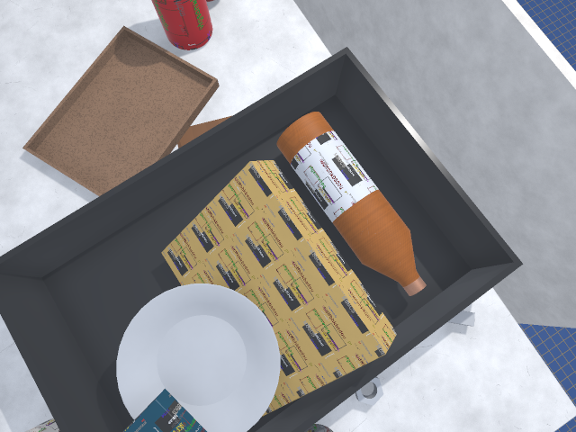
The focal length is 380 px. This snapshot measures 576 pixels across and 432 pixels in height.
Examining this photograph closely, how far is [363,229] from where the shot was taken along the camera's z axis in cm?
55.3

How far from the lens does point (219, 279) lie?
53.4 centimetres

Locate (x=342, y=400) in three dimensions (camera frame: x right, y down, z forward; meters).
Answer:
(0.067, 0.227, 0.474)

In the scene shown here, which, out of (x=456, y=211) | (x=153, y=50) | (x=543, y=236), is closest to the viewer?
(x=456, y=211)

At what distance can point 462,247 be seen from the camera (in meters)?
0.614

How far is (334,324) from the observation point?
45.6cm

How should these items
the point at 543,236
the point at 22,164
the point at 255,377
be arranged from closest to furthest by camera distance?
the point at 255,377 < the point at 22,164 < the point at 543,236

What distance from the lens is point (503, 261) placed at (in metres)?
0.536

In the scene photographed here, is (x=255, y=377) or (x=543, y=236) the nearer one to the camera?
(x=255, y=377)

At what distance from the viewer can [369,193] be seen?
0.562 meters

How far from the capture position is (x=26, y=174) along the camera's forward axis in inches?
25.78

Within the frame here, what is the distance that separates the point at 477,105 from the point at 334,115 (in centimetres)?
32.1

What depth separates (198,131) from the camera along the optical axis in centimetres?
67.8

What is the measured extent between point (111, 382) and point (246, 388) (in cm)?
22.5

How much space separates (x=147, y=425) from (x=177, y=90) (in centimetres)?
53.1

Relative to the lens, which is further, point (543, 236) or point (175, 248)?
point (543, 236)

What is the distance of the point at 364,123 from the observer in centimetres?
66.0

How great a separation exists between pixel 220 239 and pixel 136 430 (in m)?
0.248

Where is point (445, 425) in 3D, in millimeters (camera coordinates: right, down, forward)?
(237, 316, 580)

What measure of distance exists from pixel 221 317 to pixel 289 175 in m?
0.266

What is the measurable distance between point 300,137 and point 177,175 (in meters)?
0.197

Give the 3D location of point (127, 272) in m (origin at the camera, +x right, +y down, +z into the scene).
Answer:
(-0.259, 0.091, 0.618)
